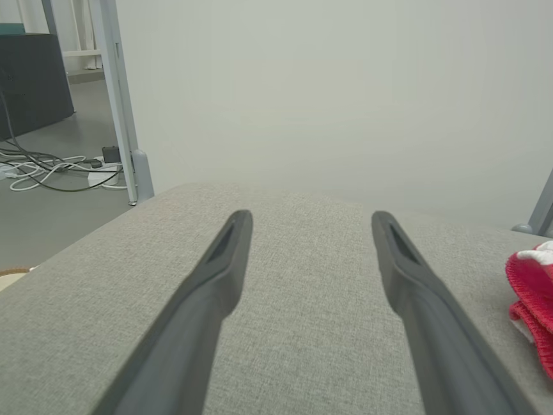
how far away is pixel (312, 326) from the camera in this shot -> 23.5 centimeters
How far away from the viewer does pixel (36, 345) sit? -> 23.7 centimeters
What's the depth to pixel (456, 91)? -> 55.4 centimeters
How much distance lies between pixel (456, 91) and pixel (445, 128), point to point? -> 7.4 centimeters
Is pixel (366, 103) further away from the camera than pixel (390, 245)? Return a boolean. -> true
